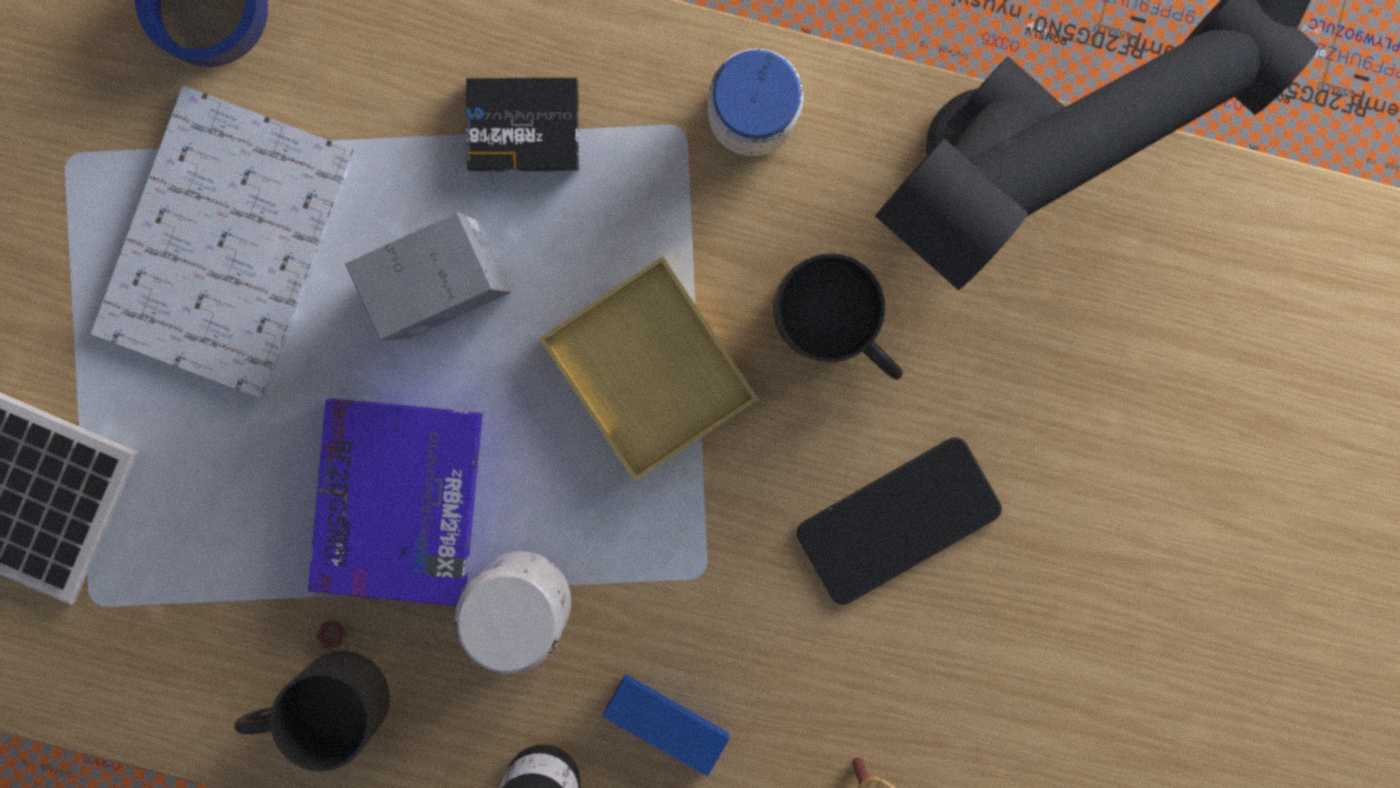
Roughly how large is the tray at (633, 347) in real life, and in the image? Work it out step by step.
Actual size ≈ 13.6 cm
Edge pixels: (600, 297), (696, 440)
Size in pixels = √((696 - 600)² + (440 - 297)²) = 172 px
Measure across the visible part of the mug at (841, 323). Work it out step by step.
Actual size ≈ 8.4 cm
Edge pixels: (832, 361), (857, 260)
Size in pixels = √((857 - 832)² + (361 - 260)²) = 104 px
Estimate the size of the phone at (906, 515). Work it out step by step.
Actual size ≈ 15.2 cm
Edge pixels: (814, 568), (983, 472)
Size in pixels = √((983 - 814)² + (568 - 472)²) = 194 px
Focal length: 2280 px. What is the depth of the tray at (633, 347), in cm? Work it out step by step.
Depth = focal length · actual size / size in pixels = 2280 · 13.6 / 172 = 180.3 cm
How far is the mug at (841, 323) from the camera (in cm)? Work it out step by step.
Depth = focal length · actual size / size in pixels = 2280 · 8.4 / 104 = 184.2 cm
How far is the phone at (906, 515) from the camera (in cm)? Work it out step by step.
Depth = focal length · actual size / size in pixels = 2280 · 15.2 / 194 = 178.6 cm
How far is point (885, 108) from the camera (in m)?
1.785
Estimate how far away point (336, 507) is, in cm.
175.8
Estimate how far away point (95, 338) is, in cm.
179.0
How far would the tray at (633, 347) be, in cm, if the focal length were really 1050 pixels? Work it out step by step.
Depth = focal length · actual size / size in pixels = 1050 · 13.6 / 172 = 83.0 cm
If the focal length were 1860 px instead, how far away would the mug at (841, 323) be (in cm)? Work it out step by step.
Depth = focal length · actual size / size in pixels = 1860 · 8.4 / 104 = 150.2 cm
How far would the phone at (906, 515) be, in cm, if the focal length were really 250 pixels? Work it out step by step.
Depth = focal length · actual size / size in pixels = 250 · 15.2 / 194 = 19.6 cm
